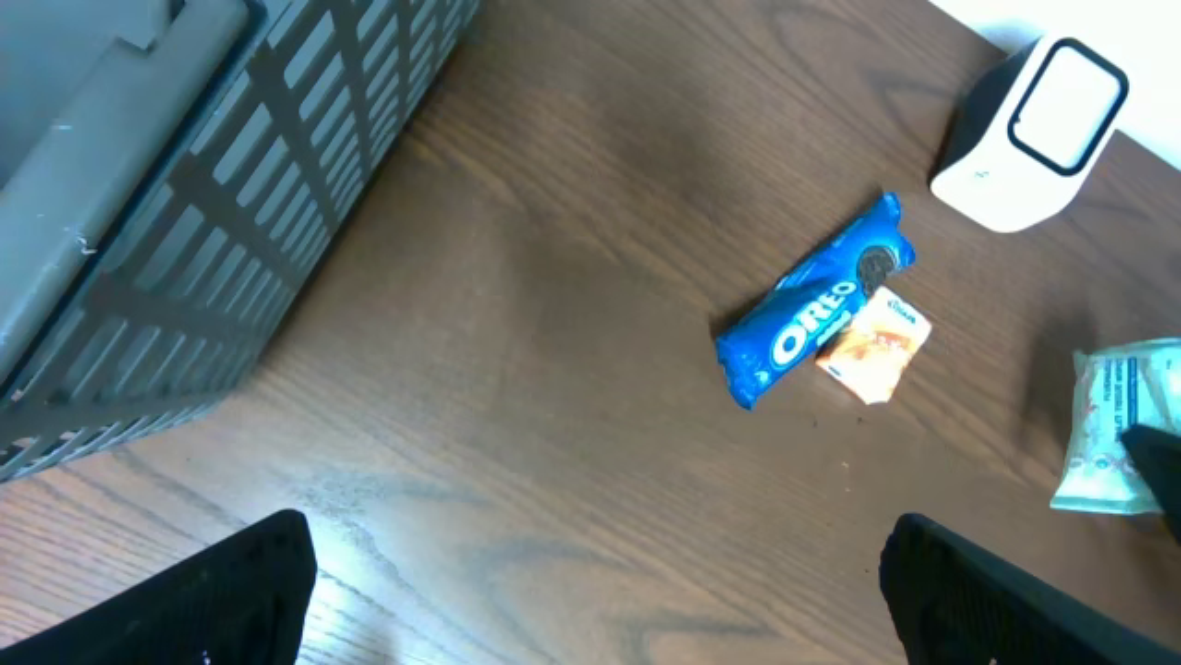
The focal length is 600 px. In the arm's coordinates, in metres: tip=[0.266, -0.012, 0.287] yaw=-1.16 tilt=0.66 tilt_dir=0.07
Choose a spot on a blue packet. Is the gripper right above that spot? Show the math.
Blue packet: at (822, 292)
Going straight down, the gripper lands at: (473, 458)
Error right in the image ≈ 0.230 m
Error up in the image ≈ 0.112 m
Image right, in the arm's axes = (cos(yaw), sin(yaw)) = (cos(-1.16), sin(-1.16)) = (0.399, -0.917)
Image up, in the arm's axes = (-sin(yaw), cos(yaw)) = (0.917, 0.399)
Move = error right × image right + error up × image up = 0.230 × (0.399, -0.917) + 0.112 × (0.917, 0.399) = (0.194, -0.166) m
Goal = tip + move = (0.266, -0.012) + (0.194, -0.166) = (0.460, -0.178) m
Distance to move = √(0.194² + (-0.166)²) = 0.255 m
Lined up (within 0.02 m)? 0.255 ≥ 0.02, so no
